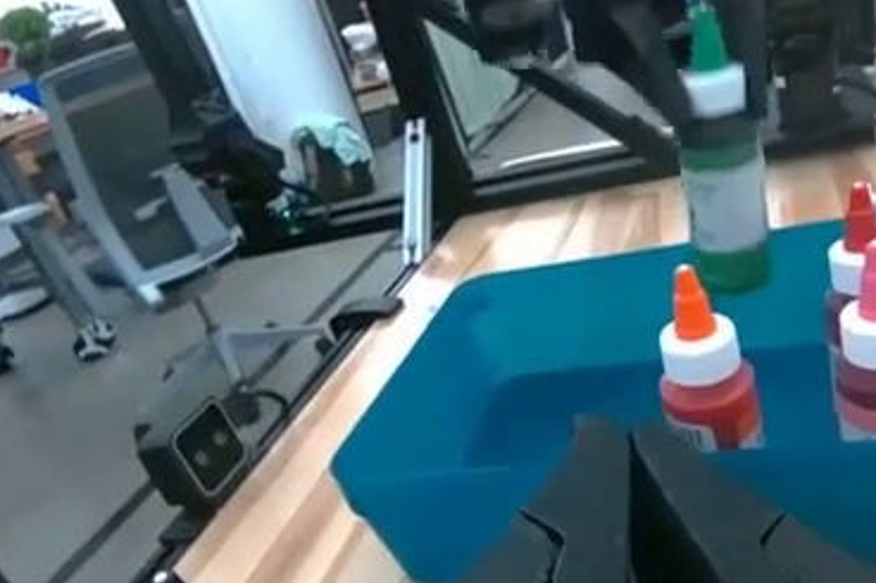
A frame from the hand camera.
[request] With the gripper at the image centre, which of its sides is more likely to bump the green bottle at (720, 139), right or left?
[reply] right
[request] After a vertical flip of this frame, where would the red bottle at (708, 391) appear: left or right?
[reply] right
